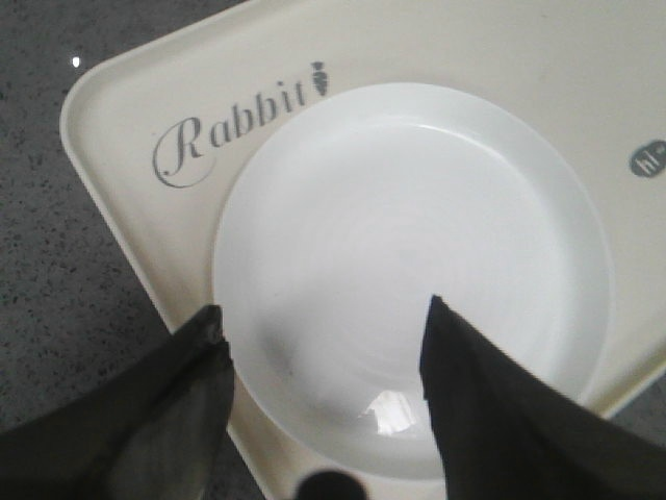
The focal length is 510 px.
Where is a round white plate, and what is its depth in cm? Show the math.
Position in the image: (399, 193)
Edge pixels: (240, 374), (573, 174)
Span in pixels = √((573 - 240)² + (374 - 174)²) = 388 px
Real span ≈ 18.2 cm
Depth = focal length · real span / span in pixels = 510 · 18.2 / 388 = 23.9 cm
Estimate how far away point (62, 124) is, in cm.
22.6
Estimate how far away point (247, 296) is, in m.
0.22
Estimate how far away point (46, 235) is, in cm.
22.6
